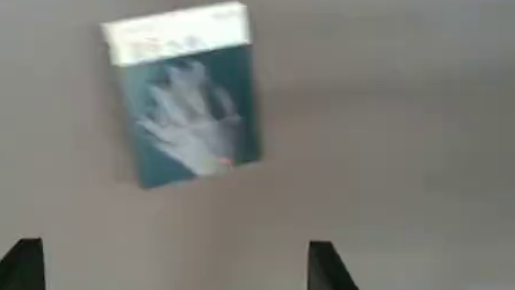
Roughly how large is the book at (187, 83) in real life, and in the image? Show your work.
Physical size ≈ 21.1 cm
Edges: (173, 12), (206, 176)
Size in pixels = √((206 - 173)² + (176 - 12)²) = 167 px
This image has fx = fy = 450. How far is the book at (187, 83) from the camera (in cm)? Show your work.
Distance = focal length · physical size / size in pixels = 450 · 21.1 / 167 = 56.9 cm
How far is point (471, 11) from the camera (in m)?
0.580
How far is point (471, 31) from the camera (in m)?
0.587
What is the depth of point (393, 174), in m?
0.634
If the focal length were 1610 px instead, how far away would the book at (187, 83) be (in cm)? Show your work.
Distance = focal length · physical size / size in pixels = 1610 · 21.1 / 167 = 203.4 cm
